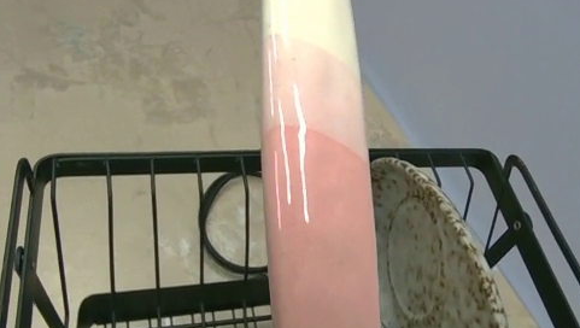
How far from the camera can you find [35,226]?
252 millimetres

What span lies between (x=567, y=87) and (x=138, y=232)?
435 millimetres

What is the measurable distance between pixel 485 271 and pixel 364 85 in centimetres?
56.1

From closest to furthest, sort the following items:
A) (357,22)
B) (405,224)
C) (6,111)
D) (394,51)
(405,224) < (6,111) < (394,51) < (357,22)

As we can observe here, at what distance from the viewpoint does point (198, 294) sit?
439 mm

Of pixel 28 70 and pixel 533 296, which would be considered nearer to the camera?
pixel 533 296

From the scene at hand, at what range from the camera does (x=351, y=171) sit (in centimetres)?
6.9

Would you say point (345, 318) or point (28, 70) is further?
point (28, 70)

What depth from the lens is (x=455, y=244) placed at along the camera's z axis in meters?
0.215

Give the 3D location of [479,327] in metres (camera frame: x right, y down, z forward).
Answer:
(0.075, 0.064, 0.197)

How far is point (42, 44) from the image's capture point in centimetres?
67.4

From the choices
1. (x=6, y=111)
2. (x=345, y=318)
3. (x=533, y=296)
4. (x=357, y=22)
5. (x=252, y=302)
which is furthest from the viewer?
(x=357, y=22)

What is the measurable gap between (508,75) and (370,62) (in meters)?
0.249

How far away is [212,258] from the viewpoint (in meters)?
0.525

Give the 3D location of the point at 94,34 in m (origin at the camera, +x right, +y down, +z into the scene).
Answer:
(-0.246, -0.164, 0.700)

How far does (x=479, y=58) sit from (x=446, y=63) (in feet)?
0.176

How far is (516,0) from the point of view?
0.497 m

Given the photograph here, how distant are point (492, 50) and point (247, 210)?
12.10 inches

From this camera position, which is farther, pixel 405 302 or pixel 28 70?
pixel 28 70

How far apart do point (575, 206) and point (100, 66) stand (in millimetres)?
561

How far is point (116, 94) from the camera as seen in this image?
0.643 m

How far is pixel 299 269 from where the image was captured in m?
0.064

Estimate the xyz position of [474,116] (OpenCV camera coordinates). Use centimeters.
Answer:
(21.0, -5.4, 57.8)
